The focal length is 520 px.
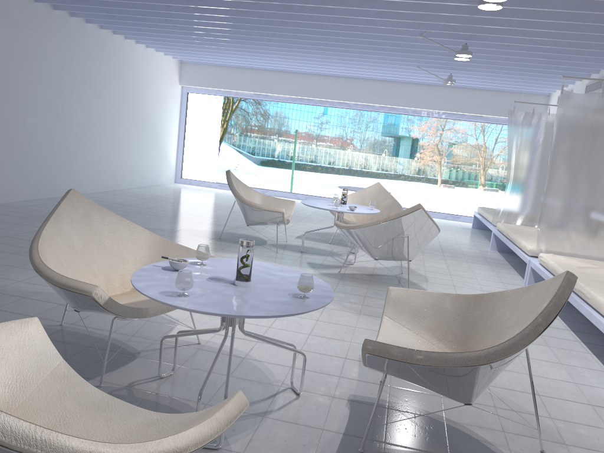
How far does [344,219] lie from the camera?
609 centimetres

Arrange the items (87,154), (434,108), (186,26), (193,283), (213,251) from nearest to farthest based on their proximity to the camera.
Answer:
(193,283) → (213,251) → (186,26) → (87,154) → (434,108)

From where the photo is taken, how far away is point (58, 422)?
1.46m

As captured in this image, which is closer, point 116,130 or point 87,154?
point 87,154

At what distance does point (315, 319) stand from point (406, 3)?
10.5 ft

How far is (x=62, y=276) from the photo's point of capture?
2168 millimetres

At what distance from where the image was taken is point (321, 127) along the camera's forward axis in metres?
11.9

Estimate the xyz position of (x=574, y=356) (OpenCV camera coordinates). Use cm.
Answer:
(172, 82, 330)

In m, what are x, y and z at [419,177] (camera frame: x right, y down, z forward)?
(2.61, -1.09, 11.61)

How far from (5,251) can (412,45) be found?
5.11 m

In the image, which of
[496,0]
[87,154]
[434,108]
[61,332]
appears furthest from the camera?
[434,108]

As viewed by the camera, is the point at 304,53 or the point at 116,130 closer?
the point at 304,53

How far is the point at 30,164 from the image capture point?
22.1ft

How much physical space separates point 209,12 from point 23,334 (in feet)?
17.0

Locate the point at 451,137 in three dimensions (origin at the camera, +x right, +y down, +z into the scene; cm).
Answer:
(325, -194, 1136)

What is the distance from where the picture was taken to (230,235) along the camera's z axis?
601cm

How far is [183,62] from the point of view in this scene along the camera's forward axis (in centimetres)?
1051

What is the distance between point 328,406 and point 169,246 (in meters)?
1.27

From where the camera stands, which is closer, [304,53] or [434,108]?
[304,53]

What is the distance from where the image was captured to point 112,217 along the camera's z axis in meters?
2.86

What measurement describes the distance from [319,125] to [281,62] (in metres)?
3.01

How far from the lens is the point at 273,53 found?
329 inches

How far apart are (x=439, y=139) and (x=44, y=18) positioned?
7.93 meters
